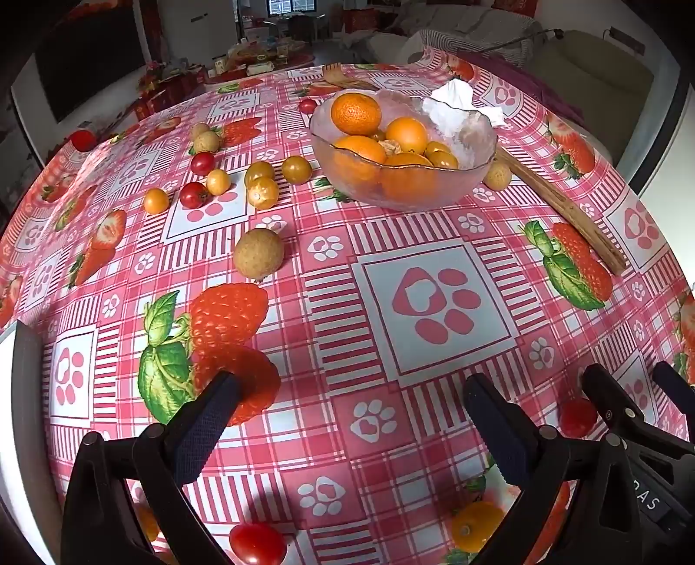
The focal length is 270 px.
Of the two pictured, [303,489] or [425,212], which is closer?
[303,489]

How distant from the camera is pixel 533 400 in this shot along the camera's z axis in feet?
0.342

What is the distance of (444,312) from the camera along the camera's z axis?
0.129m

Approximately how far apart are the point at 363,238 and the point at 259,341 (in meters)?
0.081

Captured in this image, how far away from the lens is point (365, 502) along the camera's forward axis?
8.7 centimetres

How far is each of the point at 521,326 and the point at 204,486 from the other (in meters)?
0.178

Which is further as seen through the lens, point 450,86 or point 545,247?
point 450,86

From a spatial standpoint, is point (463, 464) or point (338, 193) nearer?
point (463, 464)

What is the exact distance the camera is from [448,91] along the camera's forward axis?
201mm

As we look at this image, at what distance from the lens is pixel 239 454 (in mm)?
95

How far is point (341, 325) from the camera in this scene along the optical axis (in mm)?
126

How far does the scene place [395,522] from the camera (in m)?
0.081

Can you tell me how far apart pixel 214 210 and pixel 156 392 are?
128 millimetres

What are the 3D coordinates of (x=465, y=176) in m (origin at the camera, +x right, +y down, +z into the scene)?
(0.059, -0.062, 0.119)

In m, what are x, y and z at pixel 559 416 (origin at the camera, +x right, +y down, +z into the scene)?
(0.110, 0.062, 0.098)

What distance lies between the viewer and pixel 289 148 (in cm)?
20.7

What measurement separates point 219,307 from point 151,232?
0.346 feet

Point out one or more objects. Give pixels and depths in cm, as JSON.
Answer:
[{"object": "tablecloth", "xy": [347, 217], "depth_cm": 16.1}]
